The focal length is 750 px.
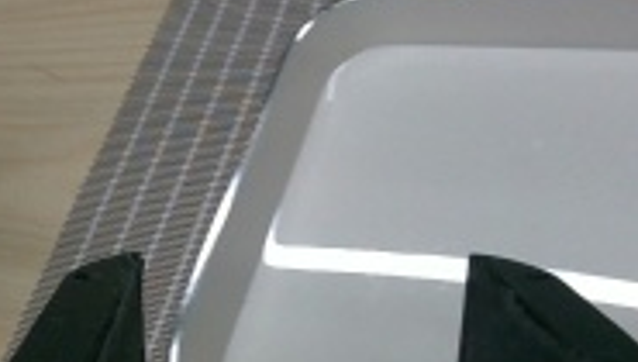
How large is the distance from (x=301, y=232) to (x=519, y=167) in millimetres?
63

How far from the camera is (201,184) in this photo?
0.801ft

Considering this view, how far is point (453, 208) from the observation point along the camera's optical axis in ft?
0.705

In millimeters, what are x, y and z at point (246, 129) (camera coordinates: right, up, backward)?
(-25, 17, -253)

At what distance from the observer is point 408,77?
247 millimetres

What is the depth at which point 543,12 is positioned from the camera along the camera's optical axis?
23.5cm

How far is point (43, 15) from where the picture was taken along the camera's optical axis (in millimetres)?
320

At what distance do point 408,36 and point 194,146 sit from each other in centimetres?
7.9

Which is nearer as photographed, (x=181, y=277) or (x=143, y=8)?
(x=181, y=277)

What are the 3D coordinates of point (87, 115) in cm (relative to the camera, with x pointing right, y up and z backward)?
(-8.7, 2.4, -27.7)

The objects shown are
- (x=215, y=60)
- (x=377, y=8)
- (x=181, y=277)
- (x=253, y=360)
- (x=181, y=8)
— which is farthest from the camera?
(x=181, y=8)

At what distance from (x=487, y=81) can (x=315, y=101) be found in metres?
0.053

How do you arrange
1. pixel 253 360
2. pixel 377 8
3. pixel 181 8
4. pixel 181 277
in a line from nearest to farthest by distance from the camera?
pixel 253 360, pixel 181 277, pixel 377 8, pixel 181 8

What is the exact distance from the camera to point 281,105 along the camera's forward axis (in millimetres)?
240

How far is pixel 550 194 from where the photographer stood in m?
0.210

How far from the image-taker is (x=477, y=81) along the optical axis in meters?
0.238

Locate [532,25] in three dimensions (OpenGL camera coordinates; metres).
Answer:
(0.063, 0.045, -0.237)

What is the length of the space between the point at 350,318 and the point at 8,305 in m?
0.115

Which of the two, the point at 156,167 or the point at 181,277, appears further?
the point at 156,167

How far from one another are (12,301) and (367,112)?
0.429 feet

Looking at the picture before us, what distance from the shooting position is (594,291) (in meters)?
0.191

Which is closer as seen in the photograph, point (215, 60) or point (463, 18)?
point (463, 18)
